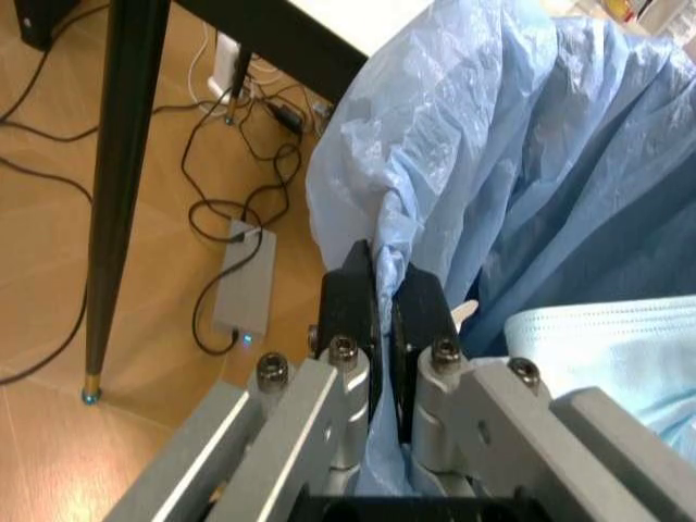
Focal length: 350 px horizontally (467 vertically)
**Question:** What's the depth to pixel (276, 177) in millimeters?
**Answer:** 1223

**Question:** Tell me the distance from the viewpoint to the black table leg seen at (125, 164). Measure in millimeters.
**Answer:** 406

**Question:** At what distance from the camera does pixel (115, 158) appear in millimeters?
**Answer:** 397

**Question:** Pixel (89, 44) to the black table leg seen at (125, 164), how far in millimeters?
**Answer:** 1020

**Question:** Give me the depth of pixel (97, 75). Measure in millimeters.
**Answer:** 1084

